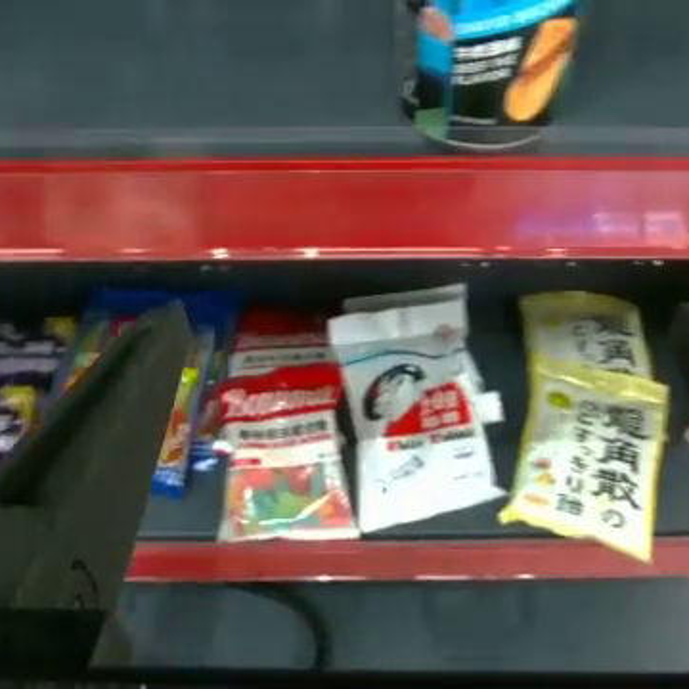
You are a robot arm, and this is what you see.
Q: Grasp planning: width of the yellow packet at x=592, y=414? [centimeters] Leave out the unit.
A: 12.5
Q: Need the farther of the white packet at x=410, y=400 and the dark can from the camera.
A: white packet
